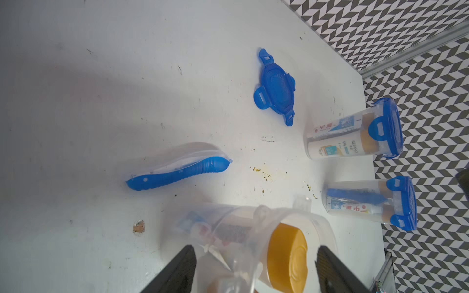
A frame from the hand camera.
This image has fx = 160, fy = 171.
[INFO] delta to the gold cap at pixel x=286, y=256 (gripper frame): 2.3 centimeters right / 0.8 centimeters down / 0.2 centimeters forward.
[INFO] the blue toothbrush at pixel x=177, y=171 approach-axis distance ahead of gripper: 8.7 centimeters.
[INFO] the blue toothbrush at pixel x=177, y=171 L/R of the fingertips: Left.
